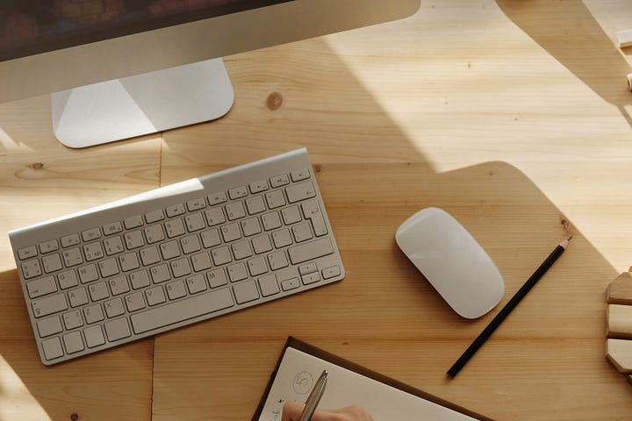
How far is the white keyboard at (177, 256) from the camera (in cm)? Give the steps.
Edge pixels: (25, 300), (326, 212)
True size across the line of sight ≈ 27.5 cm
Size in the image = √((326 - 25)² + (300 - 212)²) = 314 px
Focal length ≈ 820 px
Distance = focal length × true size / size in the image = 820 × 27.5 / 314 = 71.8 cm
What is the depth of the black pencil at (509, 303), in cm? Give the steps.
Edge pixels: (571, 226), (451, 378)
True size across the line of sight ≈ 16.8 cm
Size in the image = √((571 - 451)² + (378 - 226)²) = 194 px
Distance = focal length × true size / size in the image = 820 × 16.8 / 194 = 71.0 cm
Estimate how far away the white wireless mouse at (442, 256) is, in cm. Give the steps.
Edge pixels: (412, 214), (495, 308)
True size across the line of sight ≈ 11.0 cm
Size in the image = √((495 - 412)² + (308 - 214)²) = 125 px
Distance = focal length × true size / size in the image = 820 × 11.0 / 125 = 72.2 cm
